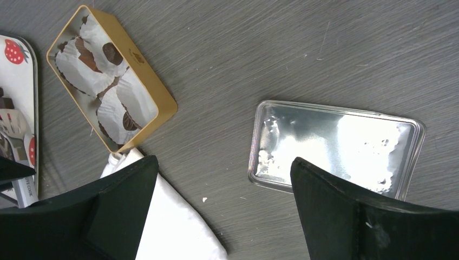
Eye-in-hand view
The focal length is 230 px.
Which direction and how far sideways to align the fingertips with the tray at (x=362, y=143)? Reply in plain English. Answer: For the fingers to line up with the tray at (x=362, y=143), the hand should shift 0.173 m to the right.
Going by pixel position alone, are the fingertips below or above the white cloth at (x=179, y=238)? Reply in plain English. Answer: In the image, the fingertips are above the white cloth at (x=179, y=238).
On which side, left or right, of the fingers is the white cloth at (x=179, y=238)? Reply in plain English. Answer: To center on the white cloth, the arm must translate left.
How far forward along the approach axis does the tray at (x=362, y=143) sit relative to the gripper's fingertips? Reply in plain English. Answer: Depth-wise, along the approach, the tray at (x=362, y=143) lies in front of the fingers by 0.093 m.
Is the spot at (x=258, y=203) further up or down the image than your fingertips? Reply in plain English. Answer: The spot at (x=258, y=203) is further down in the image.
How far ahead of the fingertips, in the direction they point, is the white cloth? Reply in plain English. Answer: For the fingertips to be even with the white cloth, the arm must advance 0.030 m.
